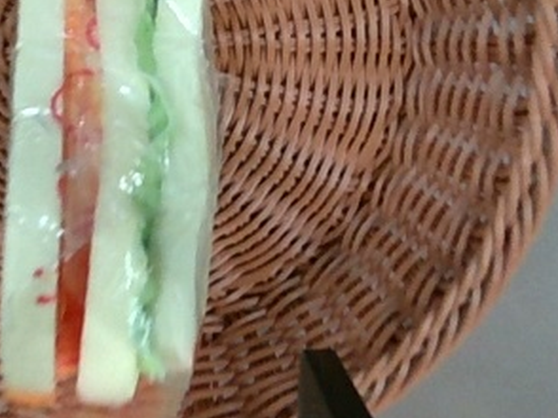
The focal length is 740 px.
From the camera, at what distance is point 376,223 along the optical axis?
0.265 m

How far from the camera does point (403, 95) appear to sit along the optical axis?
0.255 m

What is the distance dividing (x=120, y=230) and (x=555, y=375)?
22.9cm

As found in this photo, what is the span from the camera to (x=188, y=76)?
0.556 ft

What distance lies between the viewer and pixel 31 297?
0.153 m

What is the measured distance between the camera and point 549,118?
21.5 cm

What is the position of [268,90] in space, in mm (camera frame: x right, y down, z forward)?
(-4, -40, 245)

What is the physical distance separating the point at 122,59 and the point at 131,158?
0.90 inches

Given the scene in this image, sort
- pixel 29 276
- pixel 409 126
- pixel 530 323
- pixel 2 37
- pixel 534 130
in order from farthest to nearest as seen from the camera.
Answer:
pixel 530 323 → pixel 409 126 → pixel 2 37 → pixel 534 130 → pixel 29 276

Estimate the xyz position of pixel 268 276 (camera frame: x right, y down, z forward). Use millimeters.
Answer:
(-5, 24, 279)

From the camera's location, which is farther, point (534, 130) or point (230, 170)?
point (230, 170)

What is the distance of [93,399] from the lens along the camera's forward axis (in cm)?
15.8

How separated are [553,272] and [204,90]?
0.188m

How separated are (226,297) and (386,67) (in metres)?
0.103

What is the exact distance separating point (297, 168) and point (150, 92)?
0.103 m

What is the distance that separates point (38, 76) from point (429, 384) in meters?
0.224

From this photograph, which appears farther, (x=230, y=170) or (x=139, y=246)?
(x=230, y=170)

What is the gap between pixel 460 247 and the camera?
0.237 meters

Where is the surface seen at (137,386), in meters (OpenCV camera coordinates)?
(-0.031, 0.038, 0.160)

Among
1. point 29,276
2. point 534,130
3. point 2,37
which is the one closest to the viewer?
point 29,276

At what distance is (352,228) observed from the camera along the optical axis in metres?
0.271

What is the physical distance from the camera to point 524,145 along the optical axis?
0.714 ft

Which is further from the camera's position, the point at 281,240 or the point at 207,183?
the point at 281,240
